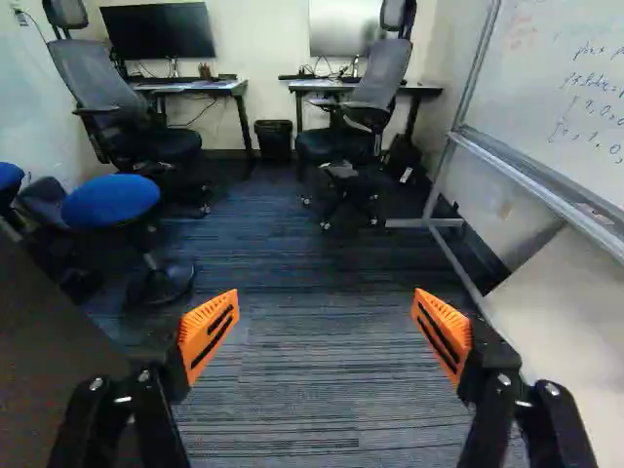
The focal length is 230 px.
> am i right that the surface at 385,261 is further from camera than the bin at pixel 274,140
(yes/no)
No.
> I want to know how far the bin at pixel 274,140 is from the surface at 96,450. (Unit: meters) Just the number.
2.49
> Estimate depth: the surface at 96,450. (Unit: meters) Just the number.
0.08
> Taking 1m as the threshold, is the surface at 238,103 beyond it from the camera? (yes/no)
Yes.
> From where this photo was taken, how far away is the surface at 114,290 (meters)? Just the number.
1.19
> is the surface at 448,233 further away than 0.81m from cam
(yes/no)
Yes.
